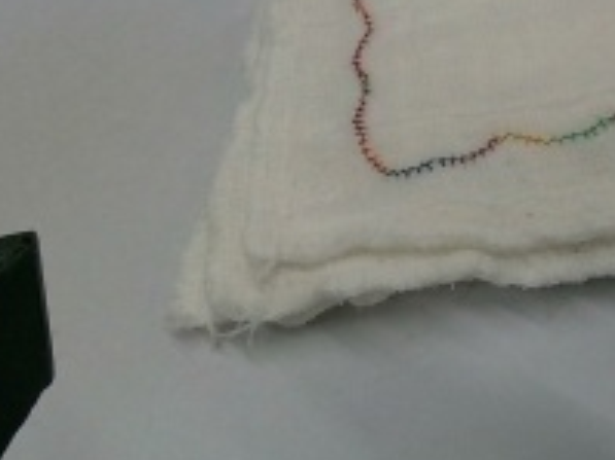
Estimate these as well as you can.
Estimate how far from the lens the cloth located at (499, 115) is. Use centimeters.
16.6 cm
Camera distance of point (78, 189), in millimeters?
211 mm
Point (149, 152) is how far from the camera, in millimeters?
214 mm
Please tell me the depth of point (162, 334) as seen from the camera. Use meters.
0.169 m
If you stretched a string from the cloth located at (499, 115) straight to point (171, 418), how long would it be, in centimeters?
10.6 cm
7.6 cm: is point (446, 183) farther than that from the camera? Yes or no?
yes
